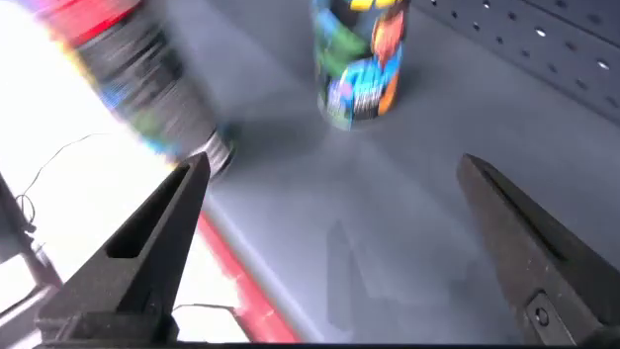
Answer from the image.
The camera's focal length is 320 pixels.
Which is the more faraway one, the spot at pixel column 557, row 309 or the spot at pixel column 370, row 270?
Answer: the spot at pixel column 370, row 270
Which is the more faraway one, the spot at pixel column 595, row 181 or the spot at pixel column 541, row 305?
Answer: the spot at pixel column 595, row 181
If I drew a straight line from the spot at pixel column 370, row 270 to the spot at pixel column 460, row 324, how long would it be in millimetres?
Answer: 63 mm
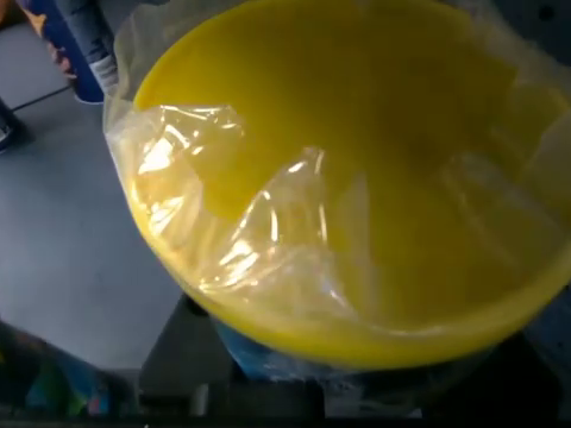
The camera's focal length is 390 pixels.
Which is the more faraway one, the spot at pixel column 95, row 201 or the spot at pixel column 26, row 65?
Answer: the spot at pixel column 26, row 65
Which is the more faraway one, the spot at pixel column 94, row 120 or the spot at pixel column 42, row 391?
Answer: the spot at pixel column 94, row 120
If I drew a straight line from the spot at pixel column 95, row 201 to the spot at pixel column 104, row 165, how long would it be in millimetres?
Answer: 43 mm
